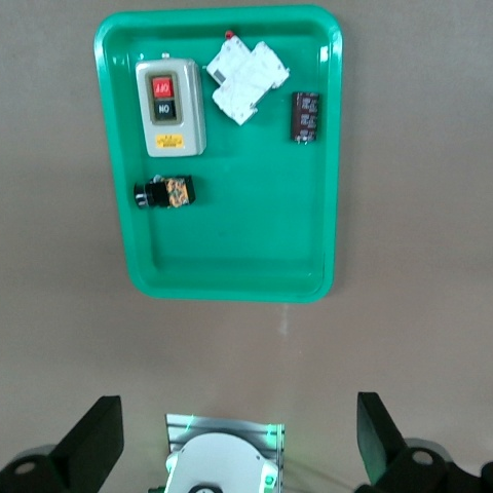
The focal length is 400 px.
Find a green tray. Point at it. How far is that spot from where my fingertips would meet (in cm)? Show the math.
Where the fingertips would meet: at (242, 401), depth ≈ 16.4 cm
Green tray: at (254, 240), depth ≈ 51.4 cm
Forward = object depth - fingertip depth = 51.4 - 16.4 = 35.0 cm
Right of the fingertips ≈ -0.6 cm
Down from the fingertips ≈ -7.5 cm
Distance = √(forward² + right² + down²) = √(35.0² + (-0.6)² + (-7.5)²) = 35.8 cm
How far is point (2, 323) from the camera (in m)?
0.604
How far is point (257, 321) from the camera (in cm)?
55.9
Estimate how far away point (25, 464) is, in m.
0.103
